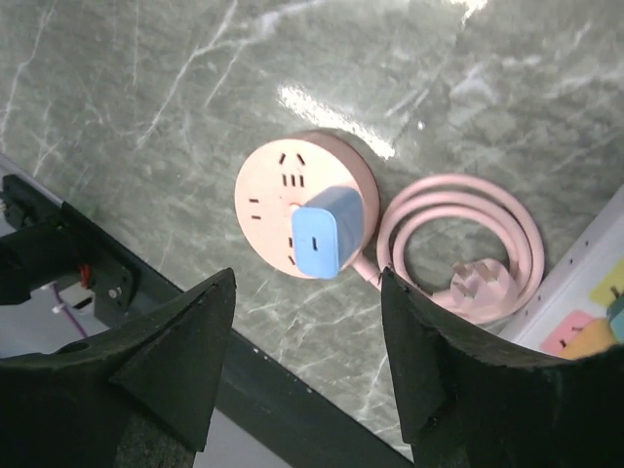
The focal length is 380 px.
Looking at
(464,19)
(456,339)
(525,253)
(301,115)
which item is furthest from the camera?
(301,115)

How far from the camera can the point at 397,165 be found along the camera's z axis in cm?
25.1

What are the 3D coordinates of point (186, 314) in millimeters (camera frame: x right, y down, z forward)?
(-34, 21, 98)

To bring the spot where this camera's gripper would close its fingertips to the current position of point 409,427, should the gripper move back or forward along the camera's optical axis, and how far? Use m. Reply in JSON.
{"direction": "back", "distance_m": 0.050}

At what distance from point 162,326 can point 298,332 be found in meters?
0.263

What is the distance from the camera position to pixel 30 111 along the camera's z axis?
38.3 centimetres

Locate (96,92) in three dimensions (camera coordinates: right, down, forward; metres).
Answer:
(-0.198, -0.124, 0.336)

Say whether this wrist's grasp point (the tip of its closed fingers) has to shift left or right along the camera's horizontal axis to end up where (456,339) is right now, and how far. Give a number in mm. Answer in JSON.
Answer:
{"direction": "right", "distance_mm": 34}

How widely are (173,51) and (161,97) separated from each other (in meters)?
0.039

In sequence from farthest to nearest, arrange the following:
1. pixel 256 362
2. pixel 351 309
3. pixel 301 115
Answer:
pixel 256 362 > pixel 351 309 > pixel 301 115

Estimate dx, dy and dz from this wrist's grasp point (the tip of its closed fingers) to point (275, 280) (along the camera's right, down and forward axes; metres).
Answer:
(-0.033, 0.023, 0.182)

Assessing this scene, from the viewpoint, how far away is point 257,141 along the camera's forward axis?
0.287 metres

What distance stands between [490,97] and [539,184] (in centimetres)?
5.8

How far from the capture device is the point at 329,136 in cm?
25.8

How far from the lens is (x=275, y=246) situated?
281mm

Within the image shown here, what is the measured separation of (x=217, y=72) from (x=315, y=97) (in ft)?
0.263

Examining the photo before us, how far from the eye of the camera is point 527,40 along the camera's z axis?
7.80 inches

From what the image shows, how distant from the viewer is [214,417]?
0.445 m

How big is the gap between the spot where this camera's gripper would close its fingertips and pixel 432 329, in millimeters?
70

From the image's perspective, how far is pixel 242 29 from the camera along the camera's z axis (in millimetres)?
259

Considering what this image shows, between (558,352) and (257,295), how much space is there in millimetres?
233

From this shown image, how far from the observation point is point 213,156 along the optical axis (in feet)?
1.015

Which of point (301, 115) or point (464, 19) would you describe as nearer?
point (464, 19)

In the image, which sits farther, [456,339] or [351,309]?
[351,309]

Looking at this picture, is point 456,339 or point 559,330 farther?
point 559,330

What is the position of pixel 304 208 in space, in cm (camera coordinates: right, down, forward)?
(-0.8, -1.3, 20.8)

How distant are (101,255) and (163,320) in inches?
14.45
